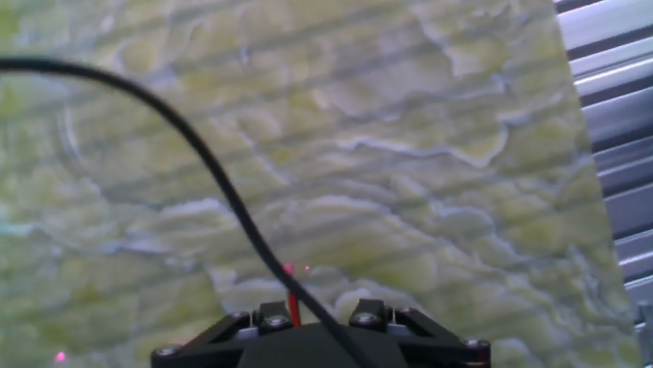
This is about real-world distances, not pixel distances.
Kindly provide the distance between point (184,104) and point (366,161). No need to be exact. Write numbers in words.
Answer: one hundred fifty-two millimetres
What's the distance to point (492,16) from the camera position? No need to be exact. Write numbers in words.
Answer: three hundred seventy millimetres
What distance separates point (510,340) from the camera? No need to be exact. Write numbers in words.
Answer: three hundred eighty-nine millimetres
